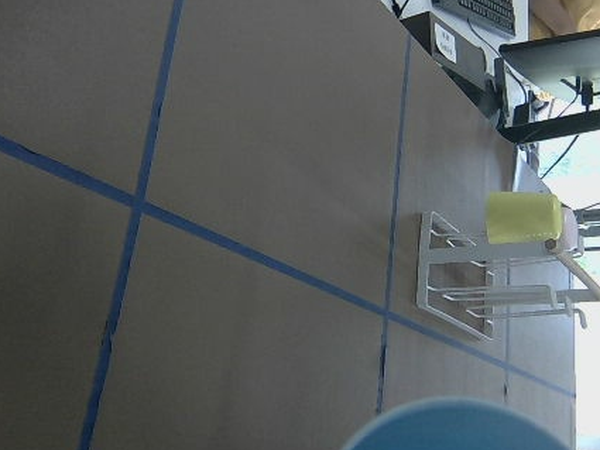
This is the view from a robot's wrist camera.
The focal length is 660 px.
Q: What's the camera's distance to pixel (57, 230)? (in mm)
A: about 442 mm
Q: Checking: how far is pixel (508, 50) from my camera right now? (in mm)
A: about 1121 mm
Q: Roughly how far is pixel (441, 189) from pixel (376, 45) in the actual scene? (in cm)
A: about 24.0 cm
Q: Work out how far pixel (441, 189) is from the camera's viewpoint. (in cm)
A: about 96.0 cm
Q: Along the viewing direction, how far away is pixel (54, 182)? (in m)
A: about 0.444 m
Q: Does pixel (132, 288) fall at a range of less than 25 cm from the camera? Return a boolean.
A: false
